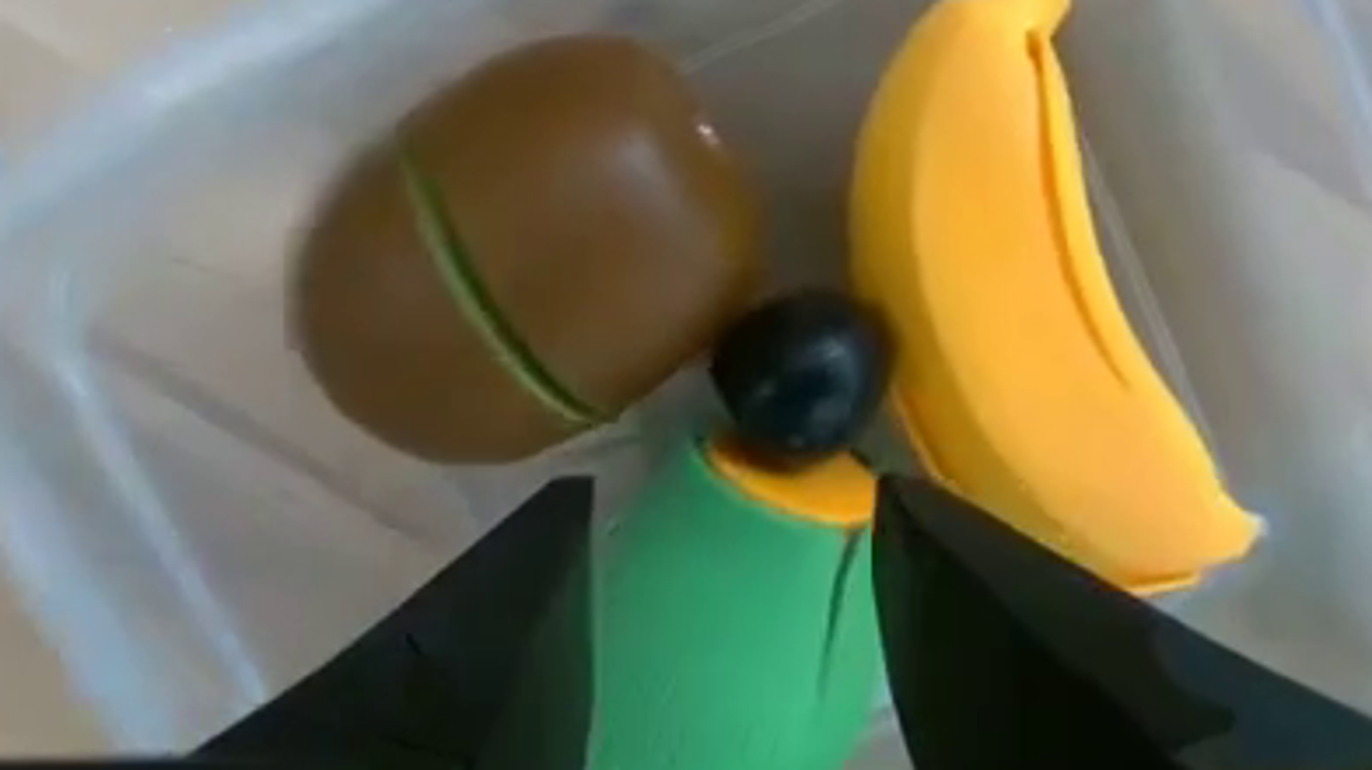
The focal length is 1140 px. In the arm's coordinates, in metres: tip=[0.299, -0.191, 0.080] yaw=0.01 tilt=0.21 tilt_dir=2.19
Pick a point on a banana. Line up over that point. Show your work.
Banana: pixel (1044, 418)
Spot straight below the gripper: (758, 403)
Gap right in the image ≈ 0.040 m
Gap up in the image ≈ -0.002 m
Image right, in the arm's axes = (cos(yaw), sin(yaw)) = (cos(0.01), sin(0.01)) = (1.000, 0.010)
Image up, in the arm's axes = (-sin(yaw), cos(yaw)) = (-0.010, 1.000)
Move = gap right * image right + gap up * image up = 0.040 * (1.000, 0.010) + (-0.002) * (-0.010, 1.000) = (0.040, -0.002) m
Goal = tip + move = (0.299, -0.191) + (0.040, -0.002) = (0.339, -0.193) m
Length of the move = sqrt(0.040^2 + (-0.002)^2) = 0.040 m
Lined up to begin with (within 0.02 m)? 0.040 >= 0.02, so no
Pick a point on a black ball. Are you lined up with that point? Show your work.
Black ball: pixel (803, 355)
Spot straight below the gripper: (758, 403)
Gap right in the image ≈ 0.006 m
Gap up in the image ≈ 0.007 m
Image right, in the arm's axes = (cos(yaw), sin(yaw)) = (cos(0.01), sin(0.01)) = (1.000, 0.010)
Image up, in the arm's axes = (-sin(yaw), cos(yaw)) = (-0.010, 1.000)
Move = gap right * image right + gap up * image up = 0.006 * (1.000, 0.010) + 0.007 * (-0.010, 1.000) = (0.006, 0.007) m
Goal = tip + move = (0.299, -0.191) + (0.006, 0.007) = (0.305, -0.184) m
Length of the move = sqrt(0.006^2 + 0.007^2) = 0.009 m
Lined up (within 0.02 m)? 0.009 < 0.02, so yes
